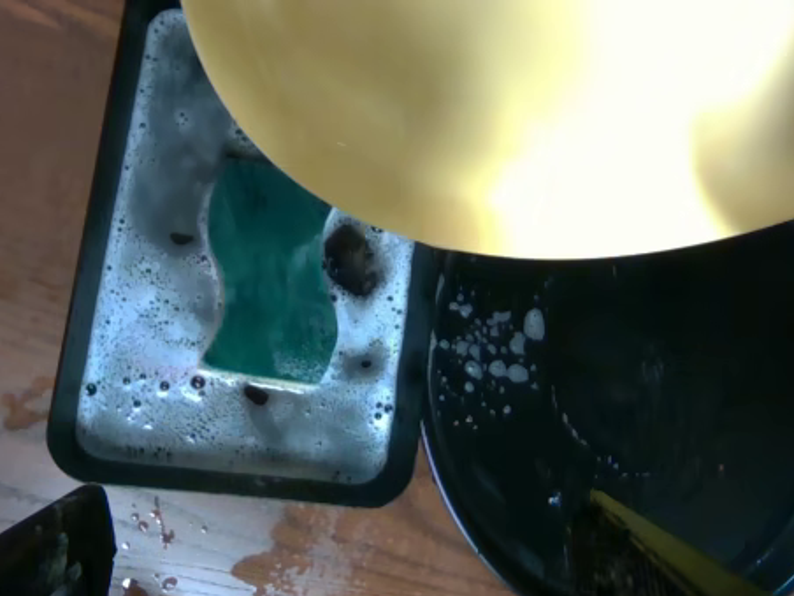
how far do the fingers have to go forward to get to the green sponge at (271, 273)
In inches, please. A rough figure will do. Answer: About 9in.
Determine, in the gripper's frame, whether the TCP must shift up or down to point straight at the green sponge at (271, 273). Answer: Down.
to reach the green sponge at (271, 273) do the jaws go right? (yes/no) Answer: No.
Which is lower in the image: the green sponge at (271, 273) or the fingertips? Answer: The fingertips.
